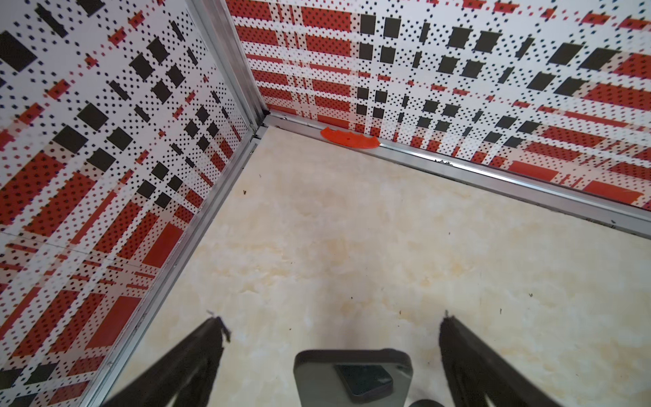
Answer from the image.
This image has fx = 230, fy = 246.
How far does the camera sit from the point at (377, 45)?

About 12.1 in from the camera.

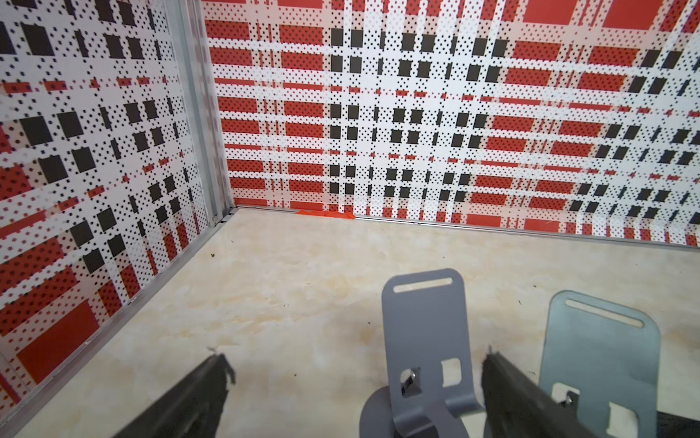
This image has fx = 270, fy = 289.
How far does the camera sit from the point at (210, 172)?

About 19.2 in from the camera.

